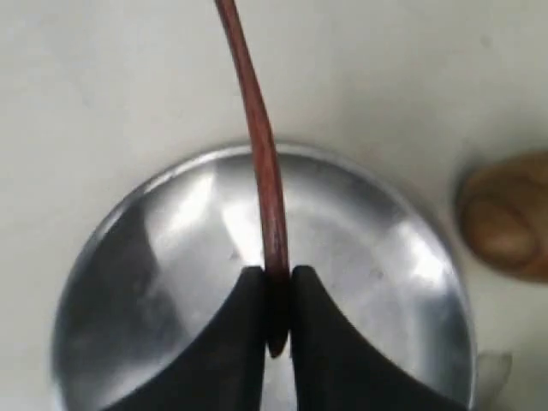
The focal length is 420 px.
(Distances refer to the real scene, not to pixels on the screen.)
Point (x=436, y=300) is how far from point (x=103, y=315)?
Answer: about 16.4 centimeters
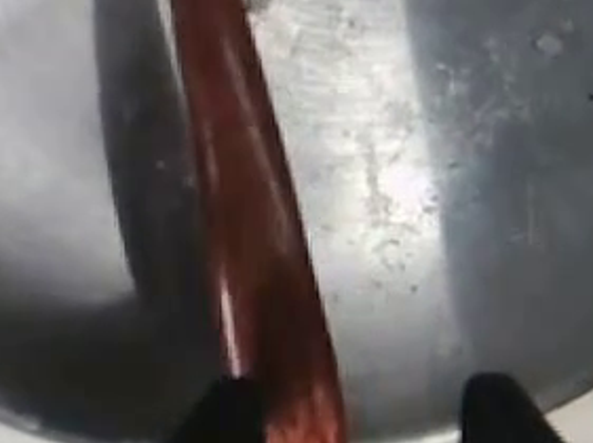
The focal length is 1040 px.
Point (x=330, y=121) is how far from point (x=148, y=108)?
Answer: about 2.5 centimeters
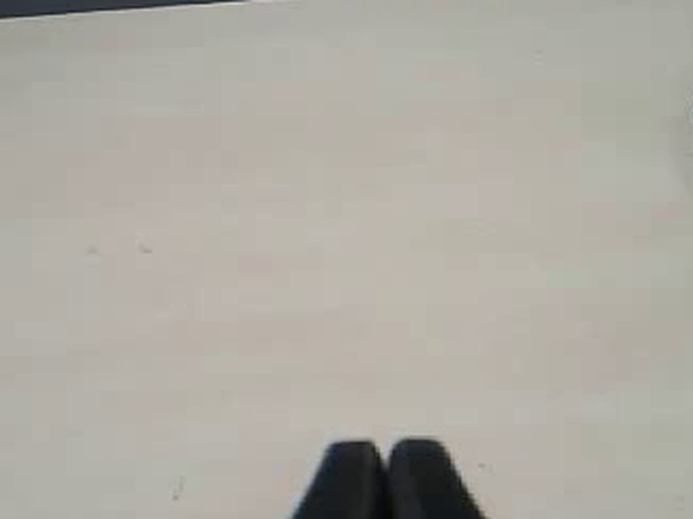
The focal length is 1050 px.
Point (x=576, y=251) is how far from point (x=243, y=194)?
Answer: about 15.3 centimeters
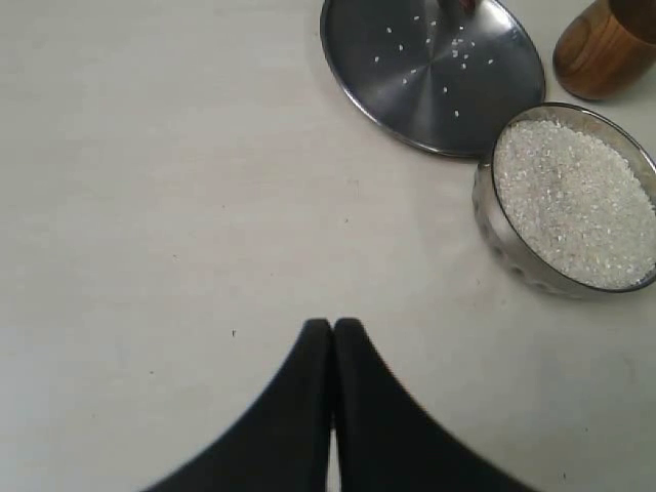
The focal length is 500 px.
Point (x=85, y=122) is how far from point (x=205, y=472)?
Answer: about 32.5 centimeters
